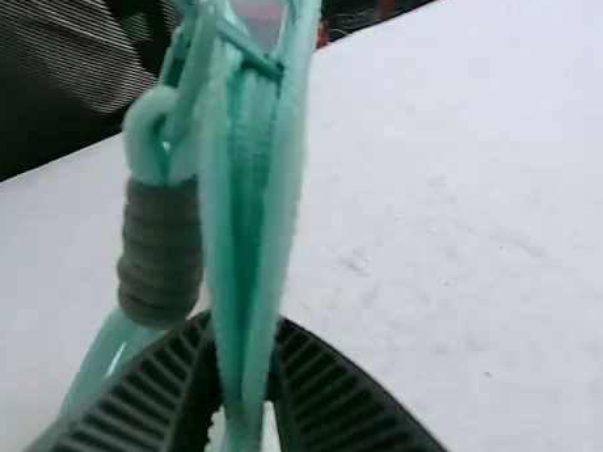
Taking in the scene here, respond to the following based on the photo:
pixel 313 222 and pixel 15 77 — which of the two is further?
pixel 15 77

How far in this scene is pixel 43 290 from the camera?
0.35 meters

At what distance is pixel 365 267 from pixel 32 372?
0.608 feet

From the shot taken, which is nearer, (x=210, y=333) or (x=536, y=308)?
(x=210, y=333)

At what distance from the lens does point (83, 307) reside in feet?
1.11

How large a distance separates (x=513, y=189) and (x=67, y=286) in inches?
10.50

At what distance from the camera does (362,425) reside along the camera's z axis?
3.82 inches

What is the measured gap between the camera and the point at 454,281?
0.30 m

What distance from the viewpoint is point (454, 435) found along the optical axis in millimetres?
243

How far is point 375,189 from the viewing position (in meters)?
0.36

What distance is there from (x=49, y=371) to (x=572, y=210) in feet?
0.95

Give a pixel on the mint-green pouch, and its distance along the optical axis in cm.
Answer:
(257, 153), 10.9 cm

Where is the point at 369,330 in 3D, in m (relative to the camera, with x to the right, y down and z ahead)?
(0.032, 0.051, 0.290)

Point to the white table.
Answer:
(531, 219)

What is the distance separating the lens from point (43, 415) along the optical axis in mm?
289

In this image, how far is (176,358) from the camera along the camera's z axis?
109 mm

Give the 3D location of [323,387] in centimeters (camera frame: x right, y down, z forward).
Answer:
(0.4, 2.9, 10.7)

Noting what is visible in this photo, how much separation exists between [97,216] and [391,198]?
0.20 meters

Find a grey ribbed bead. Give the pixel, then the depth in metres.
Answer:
(161,252), 0.134 metres

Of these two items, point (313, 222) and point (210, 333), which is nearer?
point (210, 333)
